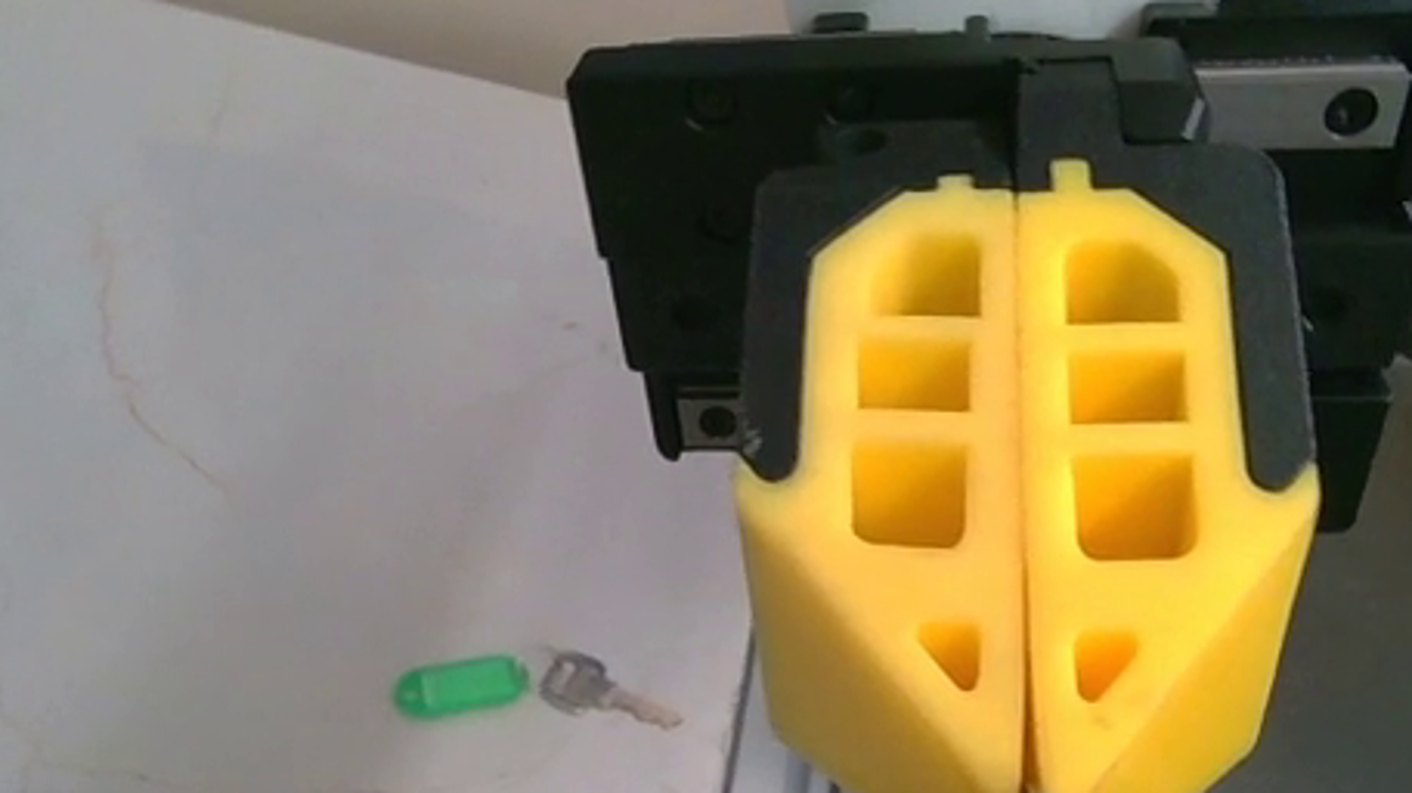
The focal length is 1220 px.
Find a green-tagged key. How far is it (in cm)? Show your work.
Location: (469, 686)
Endpoints: (394, 698), (528, 677)
Span in pixels = sqrt((528 - 394)**2 + (698 - 677)**2) = 136 px
Physical span ~ 4.8 cm
Depth = focal length * physical span / span in pixels = 1220 * 4.8 / 136 = 43.1 cm
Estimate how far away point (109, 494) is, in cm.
47.1
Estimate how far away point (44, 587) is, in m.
0.442
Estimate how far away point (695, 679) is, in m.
0.472
